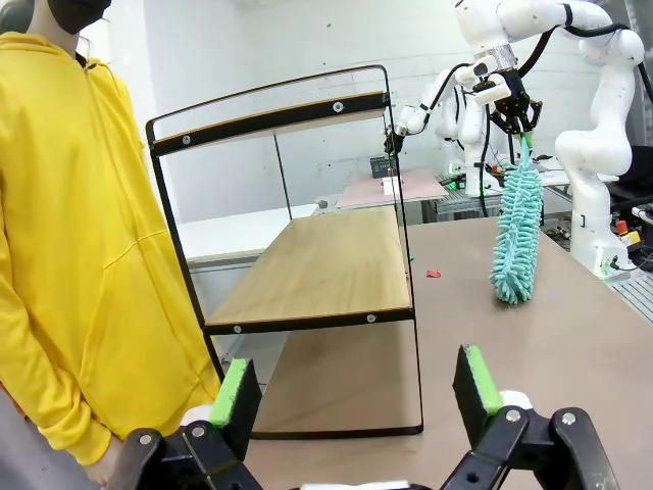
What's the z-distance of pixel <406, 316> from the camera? 312 mm
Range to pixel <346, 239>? 529 mm
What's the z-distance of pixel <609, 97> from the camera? 690 mm
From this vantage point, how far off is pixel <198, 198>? 2146 mm
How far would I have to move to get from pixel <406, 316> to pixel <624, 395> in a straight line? 312 mm
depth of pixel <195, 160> 2150 mm
